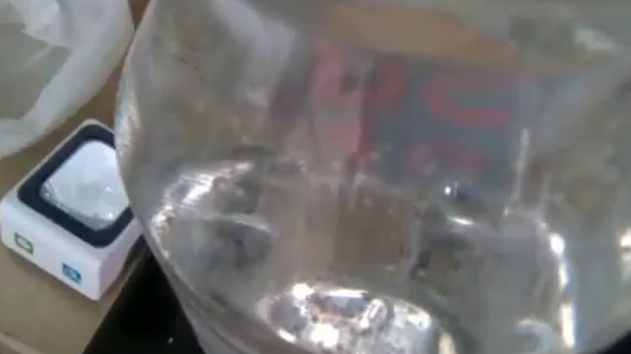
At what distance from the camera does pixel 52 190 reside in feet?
1.36

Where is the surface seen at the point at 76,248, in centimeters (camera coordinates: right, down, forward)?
(-18.4, 5.6, 39.1)

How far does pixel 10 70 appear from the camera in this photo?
1.662 ft

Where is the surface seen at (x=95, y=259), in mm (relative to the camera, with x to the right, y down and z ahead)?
(-170, 65, 394)

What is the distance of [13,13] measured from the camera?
499mm

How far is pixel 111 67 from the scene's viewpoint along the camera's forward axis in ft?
1.75

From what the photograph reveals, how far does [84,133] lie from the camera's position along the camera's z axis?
0.45 metres

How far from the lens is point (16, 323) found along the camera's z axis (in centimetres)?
39.0

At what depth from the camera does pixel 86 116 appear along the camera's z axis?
20.21 inches

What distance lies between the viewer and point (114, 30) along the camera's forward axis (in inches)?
20.86

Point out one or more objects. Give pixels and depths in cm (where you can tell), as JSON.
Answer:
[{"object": "white scanner", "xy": [76, 212], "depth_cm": 41.2}, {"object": "bottle", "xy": [432, 188]}]
